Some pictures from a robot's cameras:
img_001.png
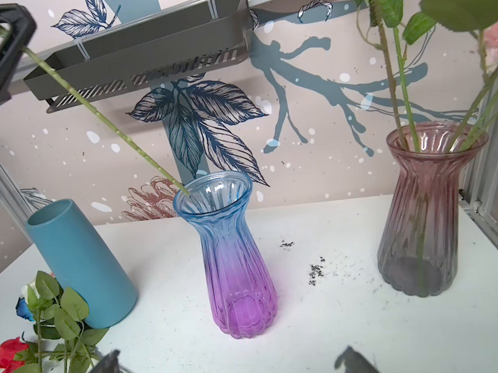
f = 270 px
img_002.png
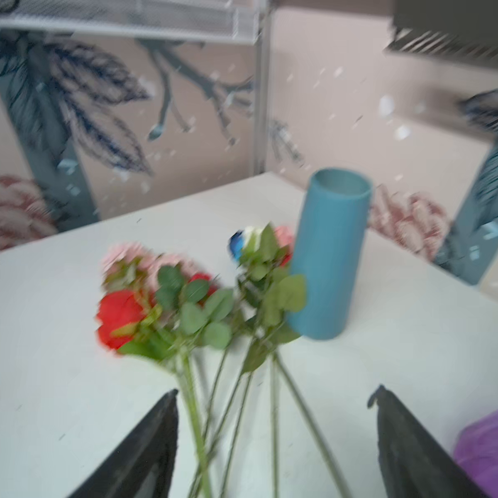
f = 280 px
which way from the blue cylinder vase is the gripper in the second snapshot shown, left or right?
left
